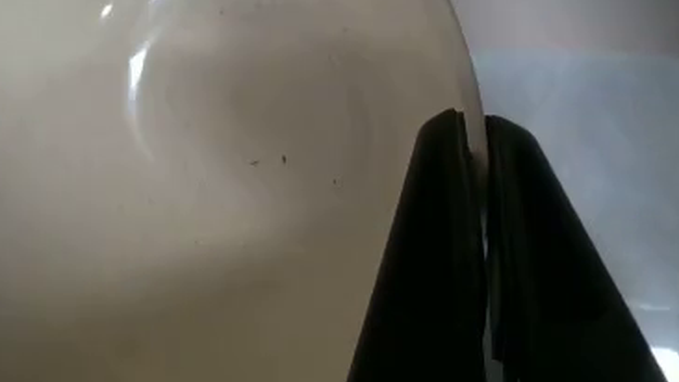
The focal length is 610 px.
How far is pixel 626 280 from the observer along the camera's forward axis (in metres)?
0.61

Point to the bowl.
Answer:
[154, 152]

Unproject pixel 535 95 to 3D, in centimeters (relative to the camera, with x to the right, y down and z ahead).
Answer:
(20.6, -10.0, 61.2)

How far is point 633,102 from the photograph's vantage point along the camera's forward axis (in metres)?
0.58

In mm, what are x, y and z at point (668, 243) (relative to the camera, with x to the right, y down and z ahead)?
(339, 56, 589)

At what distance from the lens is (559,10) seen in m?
0.48

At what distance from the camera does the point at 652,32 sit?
1.519ft

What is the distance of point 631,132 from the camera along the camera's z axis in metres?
0.59

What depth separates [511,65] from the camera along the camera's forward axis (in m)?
0.62

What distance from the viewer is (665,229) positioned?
0.59m

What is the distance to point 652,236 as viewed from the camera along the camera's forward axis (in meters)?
0.59
